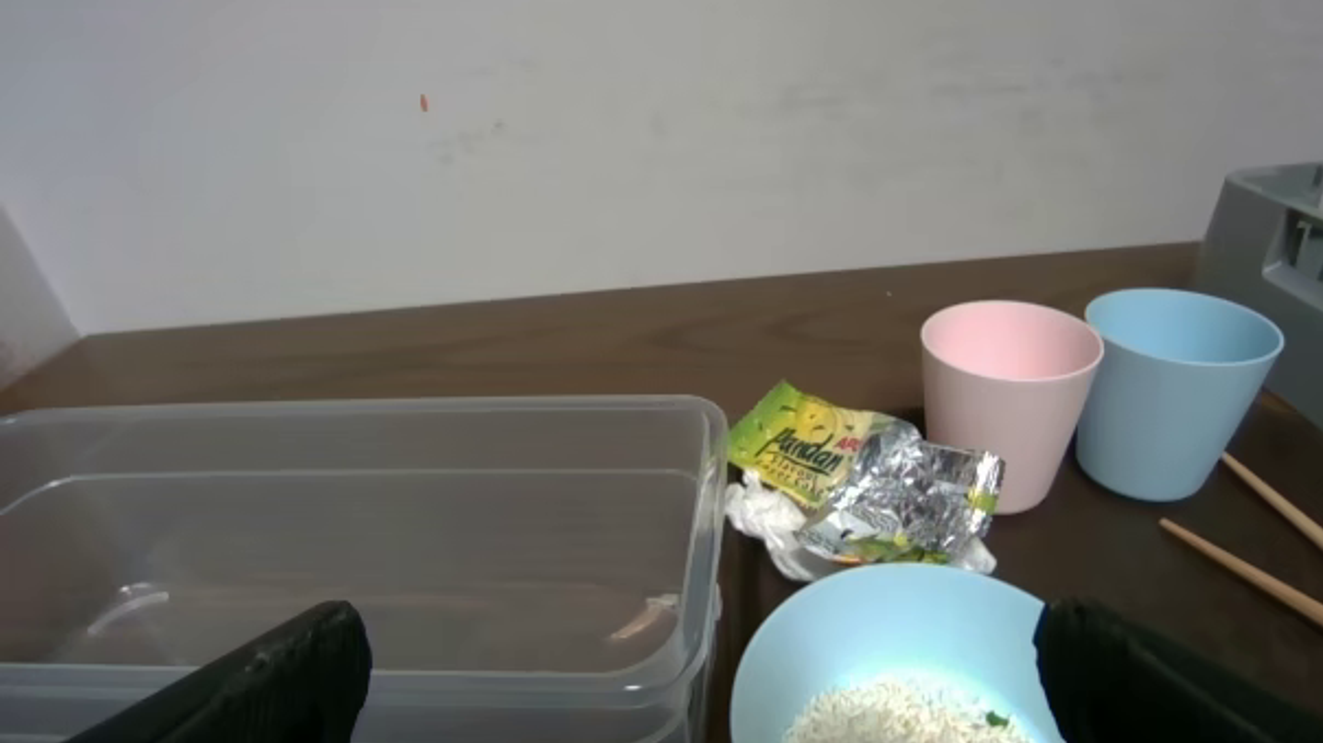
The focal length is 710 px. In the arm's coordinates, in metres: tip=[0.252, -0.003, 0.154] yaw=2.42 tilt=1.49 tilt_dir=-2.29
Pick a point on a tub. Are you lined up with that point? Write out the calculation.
Tub: at (353, 540)
Where the gripper would land if lowered vertically: below the picture
Gap right in the picture ≈ -0.169 m
Gap up in the picture ≈ 0.175 m
Picture right, in the arm's axes = (cos(yaw), sin(yaw)) = (cos(2.42), sin(2.42)) = (-0.751, 0.661)
Picture up, in the arm's axes = (-sin(yaw), cos(yaw)) = (-0.661, -0.751)
Move = gap right * picture right + gap up * picture up = -0.169 * (-0.751, 0.661) + 0.175 * (-0.661, -0.751) = (0.011, -0.243) m
Goal = tip + move = (0.252, -0.003) + (0.011, -0.243) = (0.263, -0.246) m
Length of the move = sqrt(0.011^2 + (-0.243)^2) = 0.243 m
Lined up (within 0.02 m)? 0.243 >= 0.02, so no
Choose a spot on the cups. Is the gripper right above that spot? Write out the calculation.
Cups: at (1008, 395)
Where the gripper would land if lowered vertically: below the picture
Gap right in the picture ≈ 0.119 m
Gap up in the picture ≈ 0.183 m
Picture right, in the arm's axes = (cos(yaw), sin(yaw)) = (cos(2.42), sin(2.42)) = (-0.751, 0.661)
Picture up, in the arm's axes = (-sin(yaw), cos(yaw)) = (-0.661, -0.751)
Move = gap right * picture right + gap up * picture up = 0.119 * (-0.751, 0.661) + 0.183 * (-0.661, -0.751) = (-0.210, -0.059) m
Goal = tip + move = (0.252, -0.003) + (-0.210, -0.059) = (0.042, -0.062) m
Length of the move = sqrt((-0.210)^2 + (-0.059)^2) = 0.218 m
Lined up (within 0.02 m)? 0.218 >= 0.02, so no
